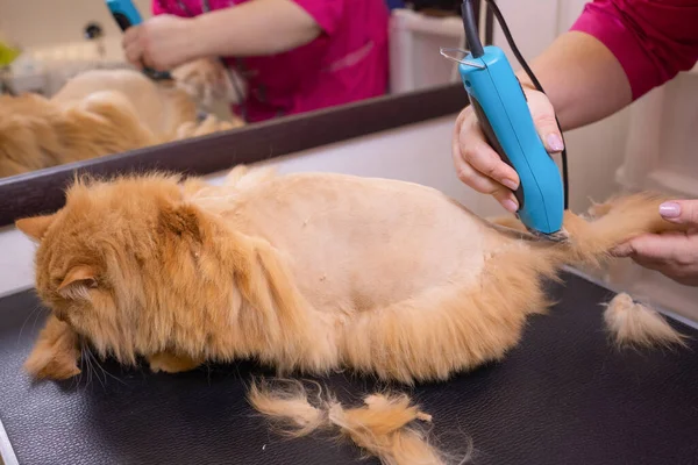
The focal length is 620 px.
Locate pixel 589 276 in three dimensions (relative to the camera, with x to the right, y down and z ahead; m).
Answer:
(0.34, 0.06, 0.88)

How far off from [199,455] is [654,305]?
58cm

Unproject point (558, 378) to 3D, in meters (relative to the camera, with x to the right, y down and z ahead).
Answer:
(0.22, 0.15, 0.65)

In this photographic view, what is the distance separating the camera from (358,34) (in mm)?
1162

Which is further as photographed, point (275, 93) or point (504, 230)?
point (275, 93)

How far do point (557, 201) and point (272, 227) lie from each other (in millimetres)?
291

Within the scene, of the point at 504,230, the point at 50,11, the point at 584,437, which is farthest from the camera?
the point at 50,11

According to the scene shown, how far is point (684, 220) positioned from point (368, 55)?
2.33ft

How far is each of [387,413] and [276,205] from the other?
237mm

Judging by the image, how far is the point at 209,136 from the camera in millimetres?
934

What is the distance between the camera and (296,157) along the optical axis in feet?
3.30

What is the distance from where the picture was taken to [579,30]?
843mm

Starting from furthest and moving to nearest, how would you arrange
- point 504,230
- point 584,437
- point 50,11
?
point 50,11 → point 504,230 → point 584,437

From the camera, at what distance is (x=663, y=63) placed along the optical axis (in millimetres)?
840

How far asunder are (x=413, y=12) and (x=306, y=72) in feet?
0.99

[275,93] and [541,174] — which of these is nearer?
[541,174]

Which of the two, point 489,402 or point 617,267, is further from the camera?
point 617,267

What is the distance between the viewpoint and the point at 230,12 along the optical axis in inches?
39.8

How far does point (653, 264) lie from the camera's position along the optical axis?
2.25 feet

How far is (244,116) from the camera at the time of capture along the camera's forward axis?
103 centimetres

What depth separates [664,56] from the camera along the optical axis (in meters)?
0.83

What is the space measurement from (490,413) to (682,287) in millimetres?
597

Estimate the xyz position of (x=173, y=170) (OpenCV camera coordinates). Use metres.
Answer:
(-0.26, -0.09, 0.90)
